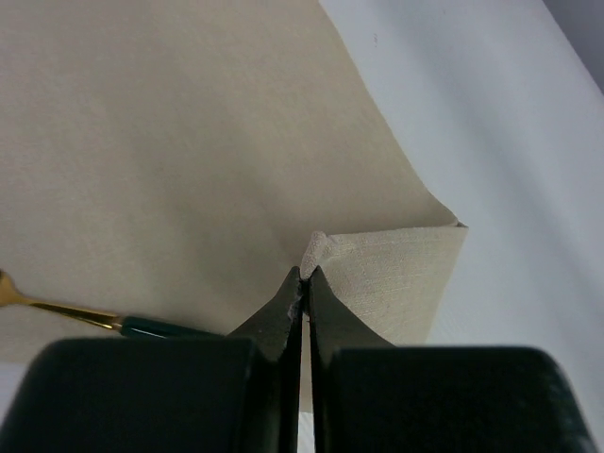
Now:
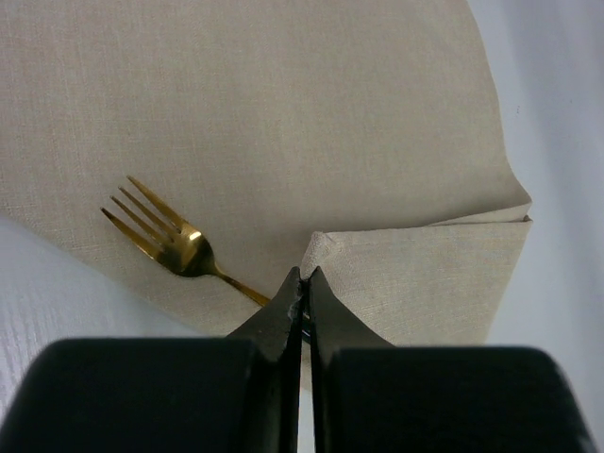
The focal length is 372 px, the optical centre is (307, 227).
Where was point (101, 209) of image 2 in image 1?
out of view
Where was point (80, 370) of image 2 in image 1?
on the gripper
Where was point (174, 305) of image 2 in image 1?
out of view
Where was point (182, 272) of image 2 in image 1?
out of view
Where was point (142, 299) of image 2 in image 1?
out of view
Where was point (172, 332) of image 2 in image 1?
out of view
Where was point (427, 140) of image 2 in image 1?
[257, 98]
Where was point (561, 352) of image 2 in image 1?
[491, 271]
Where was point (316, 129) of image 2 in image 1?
[110, 125]
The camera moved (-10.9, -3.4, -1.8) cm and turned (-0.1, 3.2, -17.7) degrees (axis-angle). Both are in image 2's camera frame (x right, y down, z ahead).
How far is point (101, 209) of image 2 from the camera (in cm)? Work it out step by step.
In image 1: out of view, so can't triangulate
Depth by eye ≈ 16.3 cm
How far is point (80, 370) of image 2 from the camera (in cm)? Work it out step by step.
In image 1: it moves with the camera, so can't triangulate
Depth by eye ≈ 3.2 cm
